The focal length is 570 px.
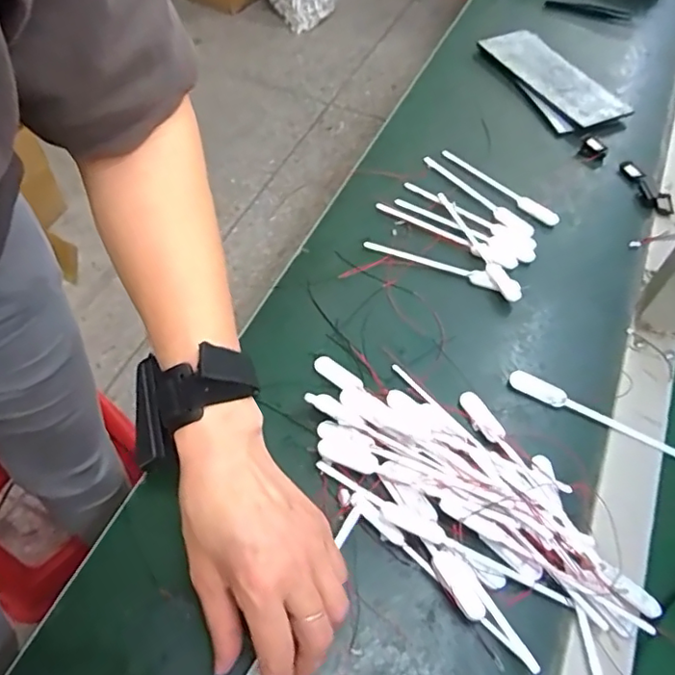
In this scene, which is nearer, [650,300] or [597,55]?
[650,300]

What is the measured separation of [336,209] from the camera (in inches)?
22.34

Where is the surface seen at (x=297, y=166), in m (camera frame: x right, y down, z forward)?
(-0.116, -0.490, 1.633)

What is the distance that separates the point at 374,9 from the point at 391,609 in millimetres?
2193

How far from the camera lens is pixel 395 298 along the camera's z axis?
0.509m

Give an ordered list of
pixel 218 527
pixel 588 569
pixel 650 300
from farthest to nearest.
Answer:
pixel 650 300 > pixel 588 569 > pixel 218 527

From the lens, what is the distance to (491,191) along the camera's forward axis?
58.4 centimetres

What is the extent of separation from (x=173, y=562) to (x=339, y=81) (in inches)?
69.55

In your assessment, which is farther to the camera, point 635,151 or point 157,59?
point 635,151

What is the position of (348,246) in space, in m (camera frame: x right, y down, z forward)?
(0.010, -0.087, 0.542)

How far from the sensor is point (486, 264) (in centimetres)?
52.3

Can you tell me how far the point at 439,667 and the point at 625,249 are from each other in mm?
412

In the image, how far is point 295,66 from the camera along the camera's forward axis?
190.5 cm

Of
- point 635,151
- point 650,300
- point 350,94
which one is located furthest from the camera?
point 350,94

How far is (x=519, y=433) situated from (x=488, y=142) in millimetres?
351

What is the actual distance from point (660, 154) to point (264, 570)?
60.6 centimetres

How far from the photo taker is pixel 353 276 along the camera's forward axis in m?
0.523

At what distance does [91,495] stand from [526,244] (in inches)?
25.10

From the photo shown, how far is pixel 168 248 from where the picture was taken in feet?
1.113

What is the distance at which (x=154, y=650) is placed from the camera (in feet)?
1.144

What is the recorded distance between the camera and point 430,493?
0.393 metres

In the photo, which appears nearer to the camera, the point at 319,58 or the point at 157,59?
the point at 157,59

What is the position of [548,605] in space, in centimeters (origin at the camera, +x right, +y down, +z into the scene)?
(13.5, 17.1, 36.7)
